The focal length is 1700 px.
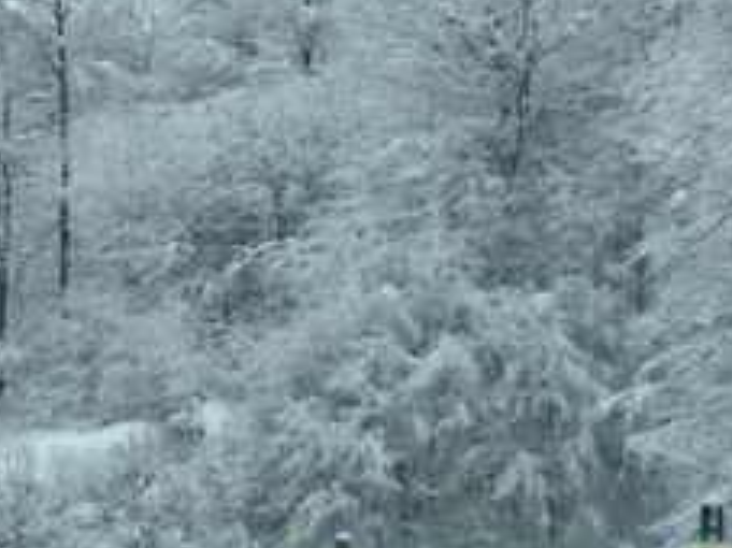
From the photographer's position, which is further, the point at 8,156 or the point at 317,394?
the point at 8,156

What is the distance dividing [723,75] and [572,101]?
1229 centimetres

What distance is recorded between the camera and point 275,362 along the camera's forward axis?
33.7m

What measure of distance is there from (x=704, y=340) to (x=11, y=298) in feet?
86.0

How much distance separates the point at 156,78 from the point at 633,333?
2390 centimetres

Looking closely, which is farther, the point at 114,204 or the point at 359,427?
the point at 114,204

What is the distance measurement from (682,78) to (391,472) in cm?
1088

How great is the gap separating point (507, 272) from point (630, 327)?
3.56 m

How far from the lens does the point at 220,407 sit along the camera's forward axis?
36.6 meters

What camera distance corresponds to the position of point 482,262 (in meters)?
33.6

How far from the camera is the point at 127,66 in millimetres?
55575

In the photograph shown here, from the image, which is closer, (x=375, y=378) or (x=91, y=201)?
(x=375, y=378)

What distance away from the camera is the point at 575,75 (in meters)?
35.3

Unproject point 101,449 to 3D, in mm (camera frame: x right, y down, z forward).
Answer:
(-5435, 3650, 36149)

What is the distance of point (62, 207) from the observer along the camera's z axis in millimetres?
44734

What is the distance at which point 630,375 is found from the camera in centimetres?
3364

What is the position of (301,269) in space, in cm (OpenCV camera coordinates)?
(-132, -10, 3597)

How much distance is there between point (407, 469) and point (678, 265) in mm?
9596

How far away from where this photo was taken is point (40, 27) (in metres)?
45.3

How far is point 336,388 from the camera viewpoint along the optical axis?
32565mm

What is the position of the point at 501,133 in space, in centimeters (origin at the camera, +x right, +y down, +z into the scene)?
(282, -291, 3517)
